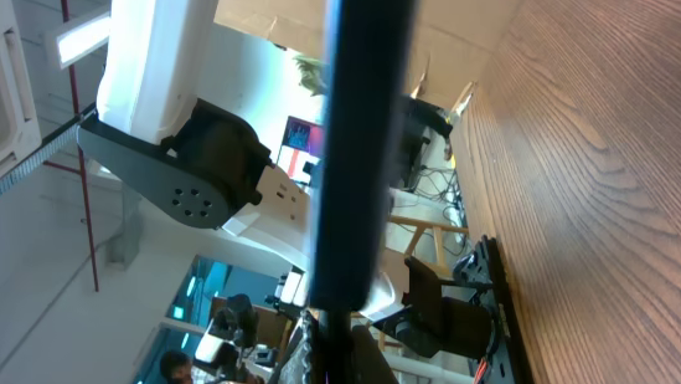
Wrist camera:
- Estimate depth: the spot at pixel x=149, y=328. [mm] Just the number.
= 4332
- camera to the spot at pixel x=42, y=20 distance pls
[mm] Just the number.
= 3057
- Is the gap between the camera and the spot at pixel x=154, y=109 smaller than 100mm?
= no
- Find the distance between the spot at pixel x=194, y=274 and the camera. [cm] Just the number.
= 483.7
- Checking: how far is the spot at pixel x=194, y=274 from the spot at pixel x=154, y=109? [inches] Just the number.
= 194.7
